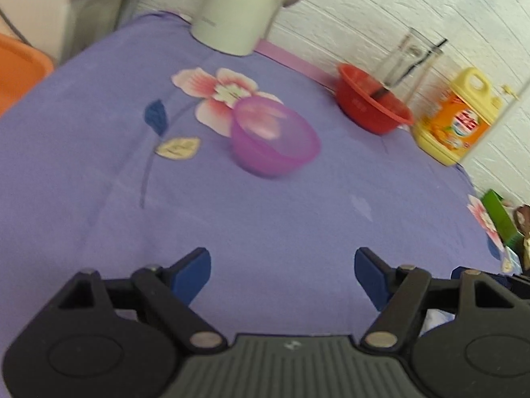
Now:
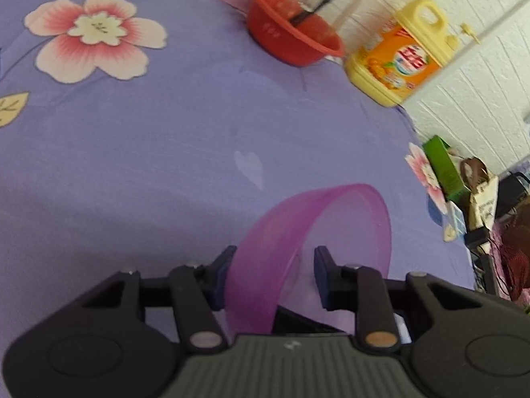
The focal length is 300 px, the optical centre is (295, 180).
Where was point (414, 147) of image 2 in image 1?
[473, 198]
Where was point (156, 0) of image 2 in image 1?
[267, 77]
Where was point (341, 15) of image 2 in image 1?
[410, 91]
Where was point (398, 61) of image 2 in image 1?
[455, 125]
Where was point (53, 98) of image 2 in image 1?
[220, 145]
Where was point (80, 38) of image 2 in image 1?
[224, 103]
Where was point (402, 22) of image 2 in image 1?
[456, 91]
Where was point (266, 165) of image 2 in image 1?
[371, 206]
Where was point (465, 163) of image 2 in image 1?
[517, 211]
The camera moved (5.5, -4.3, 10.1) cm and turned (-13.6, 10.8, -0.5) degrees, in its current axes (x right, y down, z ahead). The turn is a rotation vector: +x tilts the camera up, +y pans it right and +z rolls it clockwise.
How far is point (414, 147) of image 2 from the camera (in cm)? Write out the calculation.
Match in image 1: (473, 198)
Lens distortion: too large to triangulate
Estimated depth ≈ 61.1 cm
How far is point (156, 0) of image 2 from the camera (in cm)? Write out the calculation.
Match in image 1: (267, 77)
Lens distortion: too large to triangulate
Estimated depth ≈ 31.7 cm
